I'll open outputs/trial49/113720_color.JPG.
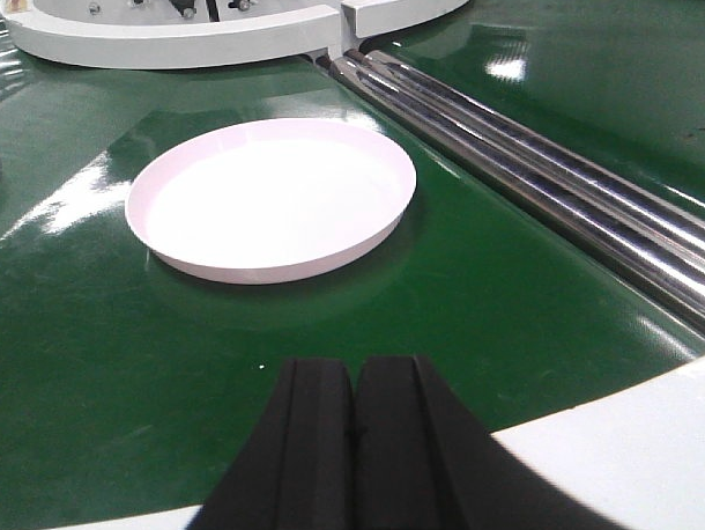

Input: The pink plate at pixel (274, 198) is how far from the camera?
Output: Measured from the camera, the pink plate at pixel (274, 198) is 38.9 centimeters away.
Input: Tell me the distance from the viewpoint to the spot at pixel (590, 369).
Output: The spot at pixel (590, 369) is at a depth of 27.1 centimeters.
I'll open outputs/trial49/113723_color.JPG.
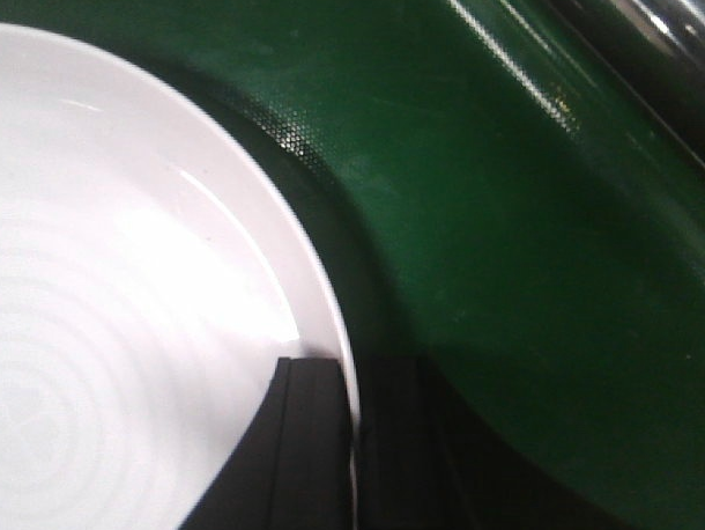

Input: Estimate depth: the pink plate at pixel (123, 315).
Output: The photo places the pink plate at pixel (123, 315) at a depth of 15.6 centimeters.
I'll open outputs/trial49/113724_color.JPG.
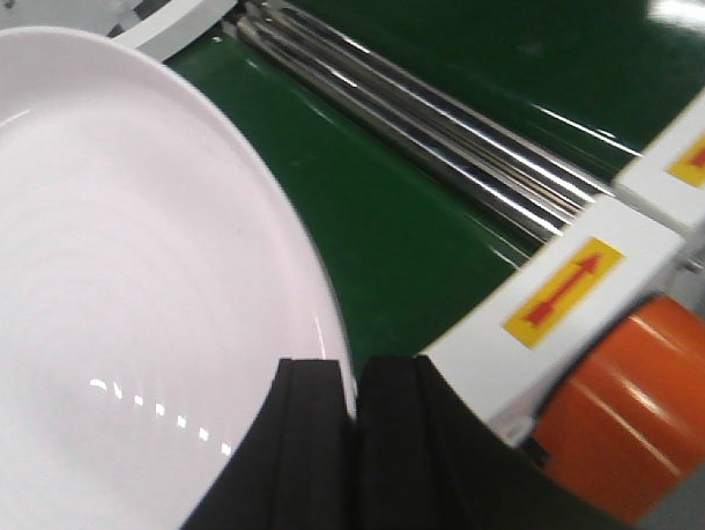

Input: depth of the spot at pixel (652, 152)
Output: From the viewpoint of this photo, the spot at pixel (652, 152) is 36.4 centimeters away.
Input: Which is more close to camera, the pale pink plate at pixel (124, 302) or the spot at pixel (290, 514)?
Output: Of the pale pink plate at pixel (124, 302) and the spot at pixel (290, 514), the camera is closer to the spot at pixel (290, 514).
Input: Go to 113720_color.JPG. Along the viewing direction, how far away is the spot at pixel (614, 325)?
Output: The camera is separated from the spot at pixel (614, 325) by 29.4 centimeters.
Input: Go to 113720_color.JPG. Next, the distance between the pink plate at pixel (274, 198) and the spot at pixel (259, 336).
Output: The Euclidean distance from the pink plate at pixel (274, 198) to the spot at pixel (259, 336) measures 12.3 centimeters.
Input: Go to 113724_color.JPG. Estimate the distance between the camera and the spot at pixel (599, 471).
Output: The spot at pixel (599, 471) has a depth from the camera of 34.9 centimeters.
